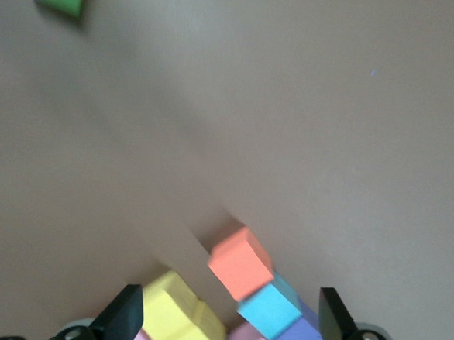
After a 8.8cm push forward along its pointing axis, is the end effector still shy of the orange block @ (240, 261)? yep
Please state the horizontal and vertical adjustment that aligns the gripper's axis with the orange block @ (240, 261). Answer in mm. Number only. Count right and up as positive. (-2, -45)
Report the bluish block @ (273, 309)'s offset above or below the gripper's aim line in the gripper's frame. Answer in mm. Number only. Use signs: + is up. -113
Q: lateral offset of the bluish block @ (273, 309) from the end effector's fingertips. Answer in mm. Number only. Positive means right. 39
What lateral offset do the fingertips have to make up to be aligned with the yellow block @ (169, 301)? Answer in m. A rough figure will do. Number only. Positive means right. -0.09
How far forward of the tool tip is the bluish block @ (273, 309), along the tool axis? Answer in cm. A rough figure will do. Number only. 21
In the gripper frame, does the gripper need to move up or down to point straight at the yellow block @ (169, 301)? down
